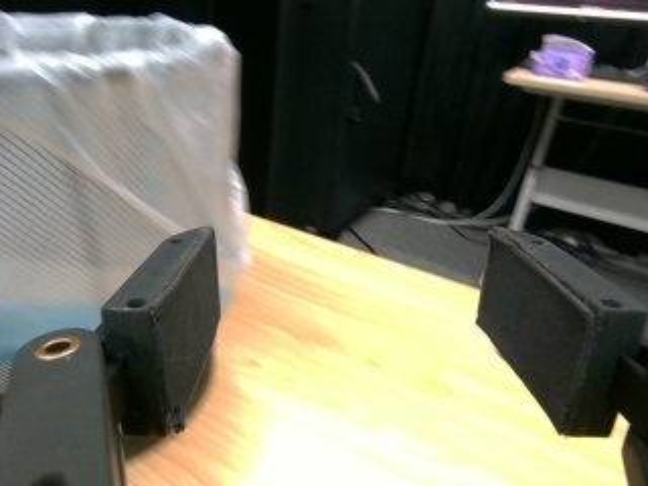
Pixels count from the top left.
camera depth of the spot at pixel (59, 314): 215 millimeters
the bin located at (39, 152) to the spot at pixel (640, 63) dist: 1857 millimeters
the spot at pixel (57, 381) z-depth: 57 millimeters
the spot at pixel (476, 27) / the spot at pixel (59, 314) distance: 1964 millimeters
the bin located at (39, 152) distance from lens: 177 millimeters
